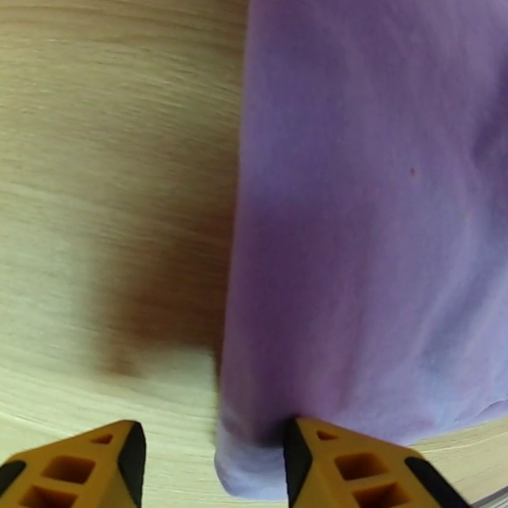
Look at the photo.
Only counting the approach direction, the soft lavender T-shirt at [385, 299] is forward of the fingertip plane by 3 cm.
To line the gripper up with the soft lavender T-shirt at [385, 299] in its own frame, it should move 5 cm right and 3 cm up.
